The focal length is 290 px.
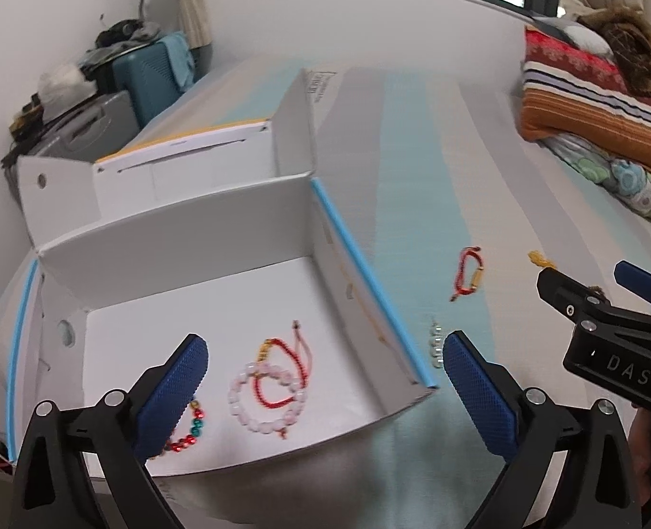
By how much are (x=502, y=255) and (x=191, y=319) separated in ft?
1.418

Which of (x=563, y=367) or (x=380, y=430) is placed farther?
(x=563, y=367)

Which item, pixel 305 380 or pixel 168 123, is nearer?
pixel 305 380

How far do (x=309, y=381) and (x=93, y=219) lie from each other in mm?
432

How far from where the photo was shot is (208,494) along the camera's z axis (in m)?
0.194

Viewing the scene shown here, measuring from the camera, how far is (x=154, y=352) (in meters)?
0.276

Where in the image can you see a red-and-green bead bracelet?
[193, 431]

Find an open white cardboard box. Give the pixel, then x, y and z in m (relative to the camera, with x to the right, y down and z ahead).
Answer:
(231, 297), at (-0.109, 0.039, 0.328)

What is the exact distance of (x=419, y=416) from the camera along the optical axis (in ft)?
0.816

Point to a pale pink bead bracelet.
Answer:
(262,398)

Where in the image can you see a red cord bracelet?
[279,374]

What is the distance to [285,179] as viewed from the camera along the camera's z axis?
281mm

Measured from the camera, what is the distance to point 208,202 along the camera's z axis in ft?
0.877

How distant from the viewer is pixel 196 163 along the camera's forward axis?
447 millimetres

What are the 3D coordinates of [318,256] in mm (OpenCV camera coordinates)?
(-9, -9, 342)

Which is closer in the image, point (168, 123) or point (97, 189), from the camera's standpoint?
point (97, 189)

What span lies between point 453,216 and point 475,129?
48.3 centimetres

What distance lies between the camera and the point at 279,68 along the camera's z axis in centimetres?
93.8

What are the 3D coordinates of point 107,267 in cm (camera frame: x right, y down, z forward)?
(-24.8, 0.5, 26.6)

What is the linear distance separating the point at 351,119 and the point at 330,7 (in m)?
0.638

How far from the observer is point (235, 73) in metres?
0.915
